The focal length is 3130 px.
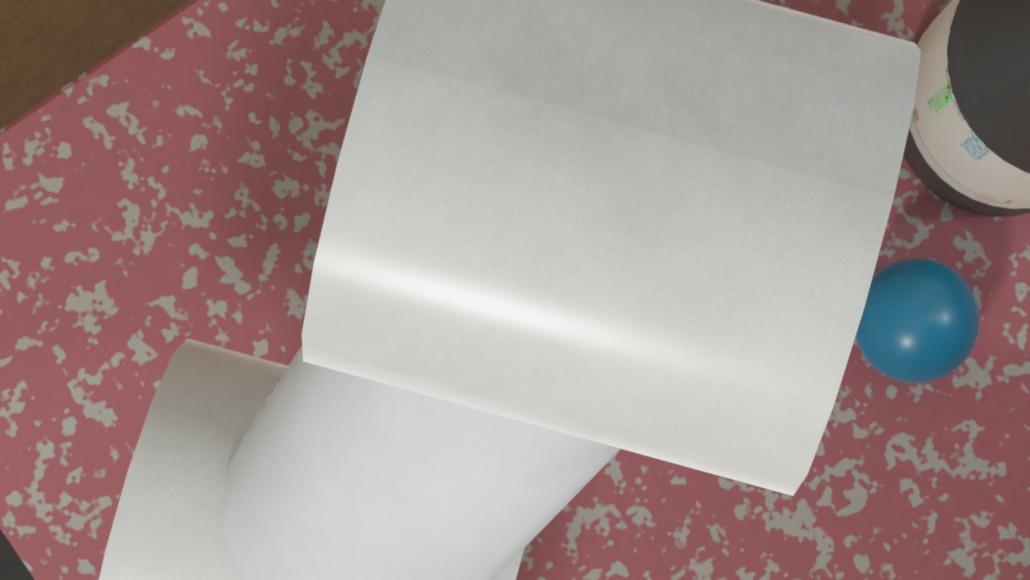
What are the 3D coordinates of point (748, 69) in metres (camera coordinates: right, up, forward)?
(0.049, 0.046, 0.661)

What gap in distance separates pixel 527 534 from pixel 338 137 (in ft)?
1.034

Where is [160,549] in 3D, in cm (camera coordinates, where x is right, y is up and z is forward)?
(-9.9, -7.3, 87.9)

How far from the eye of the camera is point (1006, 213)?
3.528 feet

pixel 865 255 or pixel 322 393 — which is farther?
pixel 322 393

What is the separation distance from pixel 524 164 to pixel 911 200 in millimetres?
464

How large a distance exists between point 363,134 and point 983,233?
48.3cm

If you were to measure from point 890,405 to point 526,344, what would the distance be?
446 mm

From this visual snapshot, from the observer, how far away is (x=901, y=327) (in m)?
1.050

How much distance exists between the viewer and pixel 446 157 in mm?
651

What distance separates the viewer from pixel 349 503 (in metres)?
0.796

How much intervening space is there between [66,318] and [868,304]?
0.278 meters

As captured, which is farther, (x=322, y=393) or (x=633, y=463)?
(x=633, y=463)

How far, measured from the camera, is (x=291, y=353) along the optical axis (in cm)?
109.3

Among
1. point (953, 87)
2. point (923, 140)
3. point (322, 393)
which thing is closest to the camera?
point (322, 393)

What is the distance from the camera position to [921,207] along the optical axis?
1093mm

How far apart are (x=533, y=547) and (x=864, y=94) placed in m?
0.453

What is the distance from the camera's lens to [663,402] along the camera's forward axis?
66.8cm

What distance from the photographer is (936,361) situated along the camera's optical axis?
105.4cm

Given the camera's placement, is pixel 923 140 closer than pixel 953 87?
No

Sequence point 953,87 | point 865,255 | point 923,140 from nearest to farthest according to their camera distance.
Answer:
point 865,255
point 953,87
point 923,140

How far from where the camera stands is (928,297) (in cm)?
105.0

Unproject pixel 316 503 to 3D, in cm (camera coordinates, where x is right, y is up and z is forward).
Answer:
(-5.1, -5.5, 80.8)
